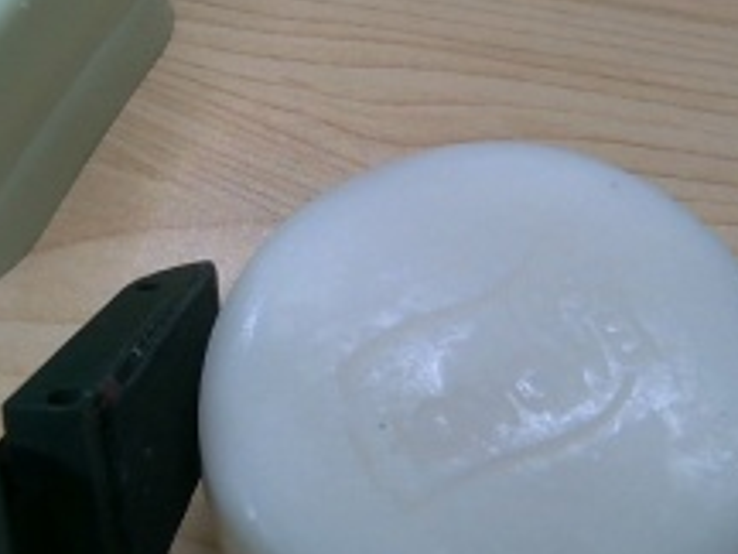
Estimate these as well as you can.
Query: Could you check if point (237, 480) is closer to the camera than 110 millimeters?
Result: yes
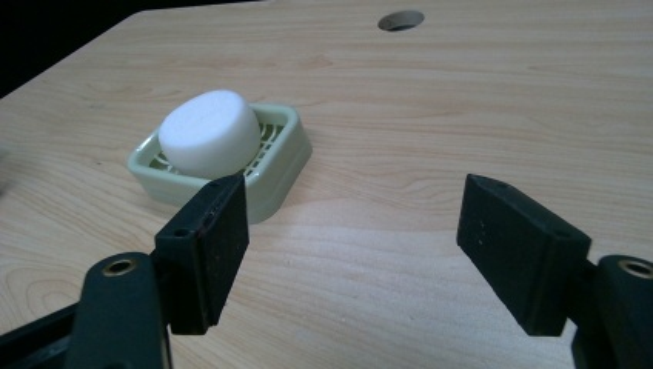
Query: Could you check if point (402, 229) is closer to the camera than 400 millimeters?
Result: yes
